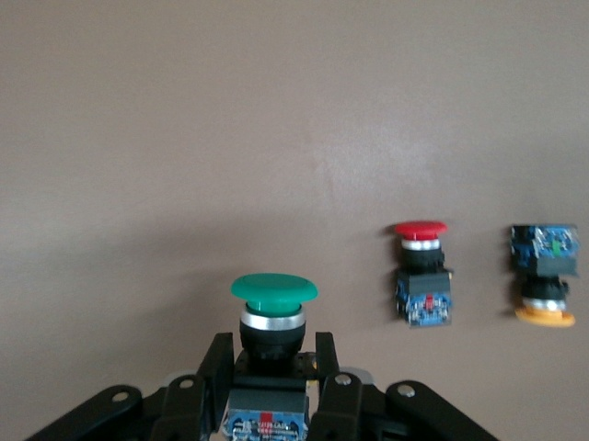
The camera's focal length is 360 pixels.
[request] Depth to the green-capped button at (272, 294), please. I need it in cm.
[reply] 14.7 centimeters
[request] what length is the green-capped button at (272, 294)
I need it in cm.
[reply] 3.6 centimeters
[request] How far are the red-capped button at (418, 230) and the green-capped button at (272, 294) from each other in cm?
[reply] 15.3 centimeters
